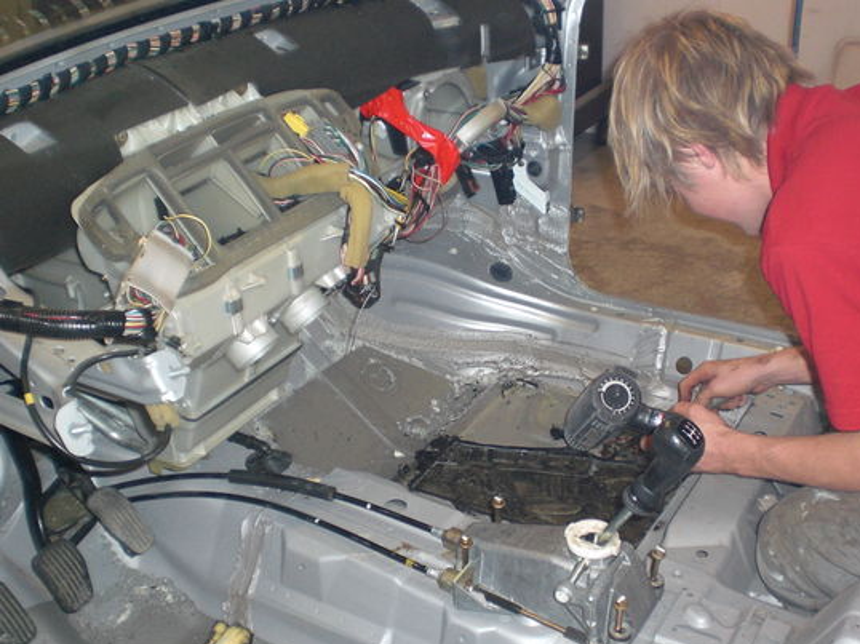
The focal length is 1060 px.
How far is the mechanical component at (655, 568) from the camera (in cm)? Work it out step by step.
Opposite edges: (657, 545), (655, 587)
Actual size: about 4.6 cm
Apparent size = sqrt((657 - 655)^2 + (587 - 545)^2) = 42 px
Distance = focal length * actual size / apparent size = 1060 * 4.6 / 42 = 116.1 cm
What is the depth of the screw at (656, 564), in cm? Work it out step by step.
Opposite edges: (657, 545), (655, 589)
Actual size: about 4.8 cm
Apparent size = sqrt((657 - 655)^2 + (589 - 545)^2) = 44 px
Distance = focal length * actual size / apparent size = 1060 * 4.8 / 44 = 115.6 cm
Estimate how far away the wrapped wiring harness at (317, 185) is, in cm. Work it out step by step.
Opposite edges: (263, 177), (363, 269)
Actual size: about 17.2 cm
Apparent size = sqrt((363 - 263)^2 + (269 - 177)^2) = 136 px
Distance = focal length * actual size / apparent size = 1060 * 17.2 / 136 = 134.1 cm
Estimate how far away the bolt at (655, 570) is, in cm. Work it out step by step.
Opposite edges: (657, 545), (655, 589)
Actual size: about 4.8 cm
Apparent size = sqrt((657 - 655)^2 + (589 - 545)^2) = 44 px
Distance = focal length * actual size / apparent size = 1060 * 4.8 / 44 = 115.6 cm
